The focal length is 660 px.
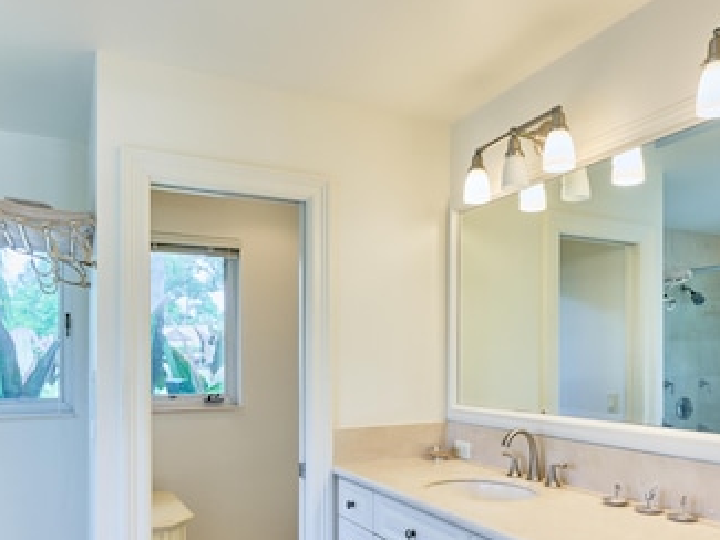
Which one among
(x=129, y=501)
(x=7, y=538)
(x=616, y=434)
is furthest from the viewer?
(x=7, y=538)

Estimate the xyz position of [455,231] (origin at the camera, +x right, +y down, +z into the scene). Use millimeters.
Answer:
(433, -161, 2938)

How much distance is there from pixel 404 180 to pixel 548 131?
0.81 m

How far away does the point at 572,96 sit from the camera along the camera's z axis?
90.2 inches

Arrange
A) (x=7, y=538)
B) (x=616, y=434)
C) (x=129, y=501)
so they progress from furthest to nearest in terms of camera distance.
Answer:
(x=7, y=538)
(x=129, y=501)
(x=616, y=434)

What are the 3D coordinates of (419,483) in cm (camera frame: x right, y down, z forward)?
(21, 75, 224)

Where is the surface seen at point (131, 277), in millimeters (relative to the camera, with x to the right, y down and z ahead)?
(-774, 43, 2447)

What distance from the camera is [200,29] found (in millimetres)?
2319

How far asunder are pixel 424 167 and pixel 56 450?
7.23ft

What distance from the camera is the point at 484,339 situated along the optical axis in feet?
9.01

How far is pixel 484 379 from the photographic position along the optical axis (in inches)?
107

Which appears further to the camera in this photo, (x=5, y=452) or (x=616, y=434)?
(x=5, y=452)

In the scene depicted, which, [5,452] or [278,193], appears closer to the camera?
[278,193]

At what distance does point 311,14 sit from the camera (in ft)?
7.14

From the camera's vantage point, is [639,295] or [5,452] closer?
[639,295]

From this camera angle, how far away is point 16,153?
344 cm

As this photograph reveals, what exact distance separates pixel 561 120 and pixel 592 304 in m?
0.62

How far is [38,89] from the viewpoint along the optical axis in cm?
289

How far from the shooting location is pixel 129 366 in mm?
2406

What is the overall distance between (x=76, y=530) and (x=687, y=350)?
2942mm

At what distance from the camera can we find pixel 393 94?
2760mm

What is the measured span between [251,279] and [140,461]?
1.53 metres

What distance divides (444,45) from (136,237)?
125 centimetres
